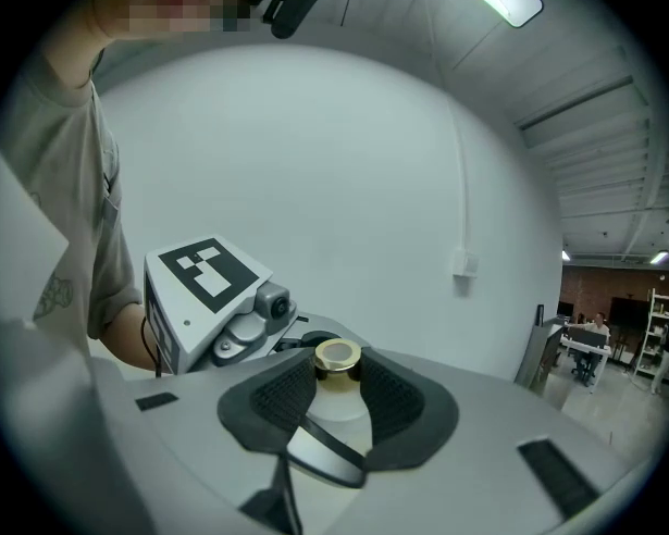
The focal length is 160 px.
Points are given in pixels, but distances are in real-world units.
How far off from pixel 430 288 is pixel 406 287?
8.9cm

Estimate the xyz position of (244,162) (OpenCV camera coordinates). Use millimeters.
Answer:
(-230, -268, 349)

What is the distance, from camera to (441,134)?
45.2 cm

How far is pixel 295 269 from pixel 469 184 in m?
0.687

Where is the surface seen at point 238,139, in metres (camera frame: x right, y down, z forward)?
(-0.258, -0.345, 0.342)

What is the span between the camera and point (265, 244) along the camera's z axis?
0.368 m

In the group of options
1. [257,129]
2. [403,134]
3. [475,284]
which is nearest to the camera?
[257,129]

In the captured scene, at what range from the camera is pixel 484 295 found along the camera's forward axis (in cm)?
50.7

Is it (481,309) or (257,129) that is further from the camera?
(481,309)

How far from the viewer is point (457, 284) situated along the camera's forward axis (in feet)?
1.557

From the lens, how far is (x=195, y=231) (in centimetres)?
33.4

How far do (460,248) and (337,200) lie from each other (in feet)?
1.398

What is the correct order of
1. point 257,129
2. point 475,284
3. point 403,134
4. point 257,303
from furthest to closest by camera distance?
point 475,284, point 403,134, point 257,129, point 257,303

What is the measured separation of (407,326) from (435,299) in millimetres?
126

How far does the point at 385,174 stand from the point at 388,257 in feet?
0.769

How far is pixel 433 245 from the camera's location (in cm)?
45.0

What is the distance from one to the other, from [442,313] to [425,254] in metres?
0.205

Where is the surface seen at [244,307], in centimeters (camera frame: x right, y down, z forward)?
(-6.8, 3.0, 11.3)

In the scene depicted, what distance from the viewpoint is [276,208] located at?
14.55 inches

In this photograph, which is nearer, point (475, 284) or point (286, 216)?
point (286, 216)

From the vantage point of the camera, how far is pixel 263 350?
112 mm

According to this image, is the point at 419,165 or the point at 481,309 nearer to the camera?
the point at 419,165

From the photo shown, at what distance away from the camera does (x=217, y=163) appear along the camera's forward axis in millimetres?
335
